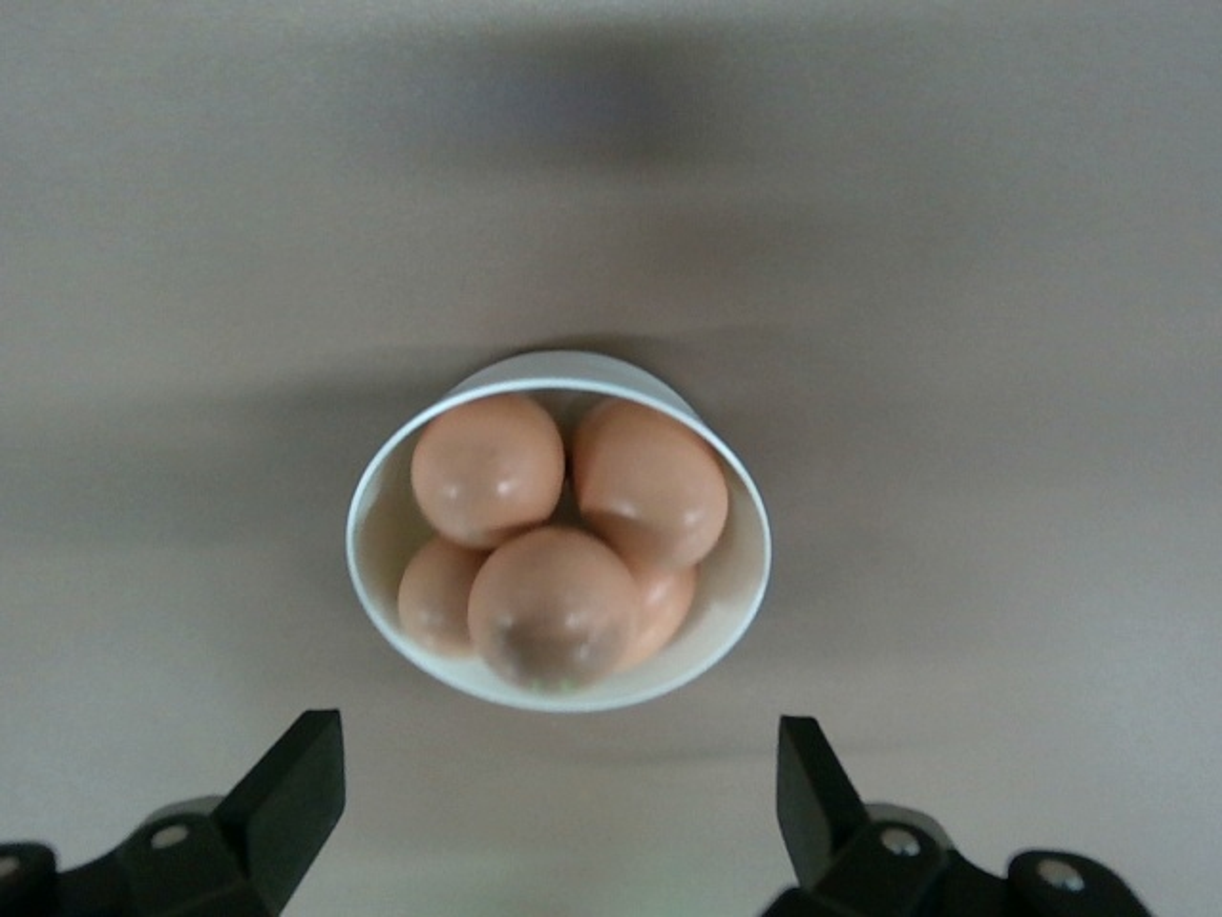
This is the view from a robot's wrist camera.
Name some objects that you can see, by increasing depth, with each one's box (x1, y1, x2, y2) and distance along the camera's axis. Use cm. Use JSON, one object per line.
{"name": "brown egg", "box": [470, 525, 640, 692], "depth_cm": 18.7}
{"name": "brown egg", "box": [411, 394, 565, 548], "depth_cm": 19.4}
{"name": "brown egg", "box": [573, 399, 729, 569], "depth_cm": 19.8}
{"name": "brown egg", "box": [397, 537, 489, 657], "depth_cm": 21.5}
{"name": "brown egg", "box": [617, 567, 697, 671], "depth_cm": 21.9}
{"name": "white bowl", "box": [346, 352, 771, 713], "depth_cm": 22.1}

